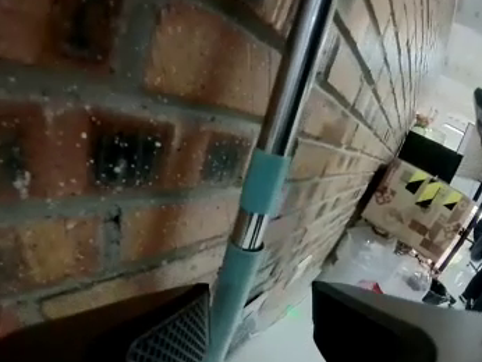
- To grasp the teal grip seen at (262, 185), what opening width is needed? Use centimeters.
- 2.4 centimeters.
